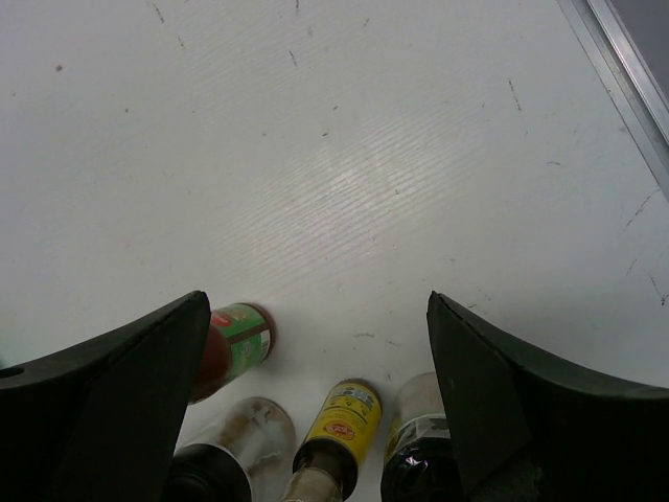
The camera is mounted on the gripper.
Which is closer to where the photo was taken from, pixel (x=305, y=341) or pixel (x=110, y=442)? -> Pixel (x=110, y=442), it seems.
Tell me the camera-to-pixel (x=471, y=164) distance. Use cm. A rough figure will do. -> 30 cm or so.
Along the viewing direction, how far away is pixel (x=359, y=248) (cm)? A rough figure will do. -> Around 32 cm.
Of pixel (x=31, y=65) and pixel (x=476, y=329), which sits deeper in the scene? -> Probably pixel (x=31, y=65).
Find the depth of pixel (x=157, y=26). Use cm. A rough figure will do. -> I'd say 36 cm.
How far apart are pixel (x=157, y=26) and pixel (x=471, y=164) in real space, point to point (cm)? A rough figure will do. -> Roughly 30 cm.
